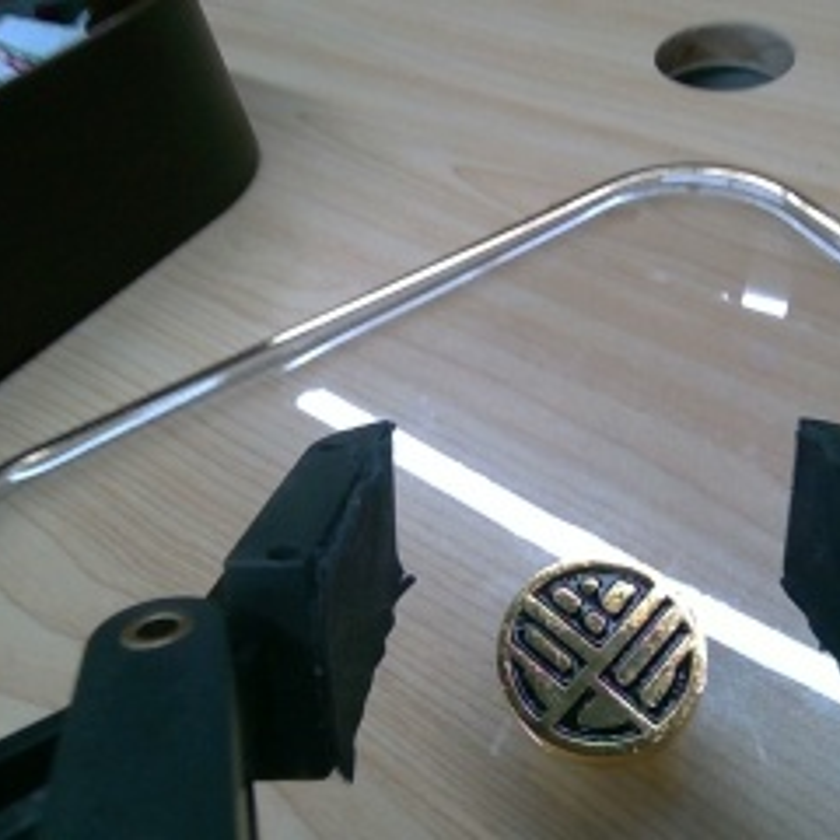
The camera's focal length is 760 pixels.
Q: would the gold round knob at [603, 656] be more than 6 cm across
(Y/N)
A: N
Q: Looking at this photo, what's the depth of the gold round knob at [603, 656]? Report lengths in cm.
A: Somewhere near 12 cm.
